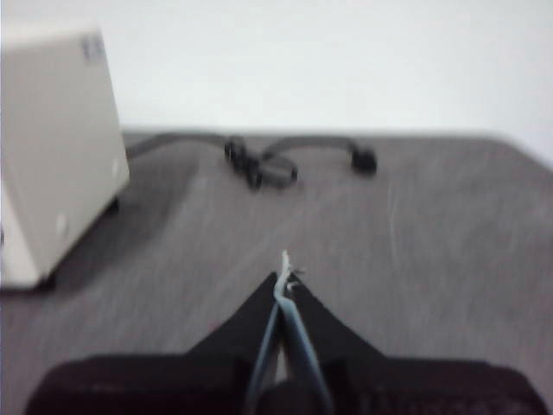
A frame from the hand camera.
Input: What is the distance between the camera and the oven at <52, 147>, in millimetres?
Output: 307 mm.
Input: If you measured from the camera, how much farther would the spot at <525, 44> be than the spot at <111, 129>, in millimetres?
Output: 244 mm.
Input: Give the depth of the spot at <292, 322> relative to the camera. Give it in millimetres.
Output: 101 mm.
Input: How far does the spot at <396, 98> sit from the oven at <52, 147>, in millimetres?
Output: 584 mm.
